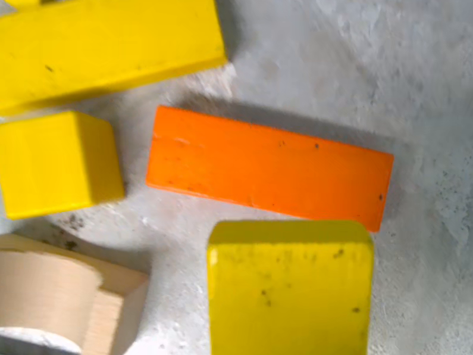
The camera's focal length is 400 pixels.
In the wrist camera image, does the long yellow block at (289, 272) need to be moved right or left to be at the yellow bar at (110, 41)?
left
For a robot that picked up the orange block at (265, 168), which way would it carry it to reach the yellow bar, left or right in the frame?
left
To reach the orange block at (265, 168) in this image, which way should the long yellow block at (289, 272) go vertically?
up
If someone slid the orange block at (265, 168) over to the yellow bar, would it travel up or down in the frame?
up
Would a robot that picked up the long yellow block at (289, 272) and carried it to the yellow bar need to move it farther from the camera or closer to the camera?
farther
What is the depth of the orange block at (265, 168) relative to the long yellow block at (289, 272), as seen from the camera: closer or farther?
farther
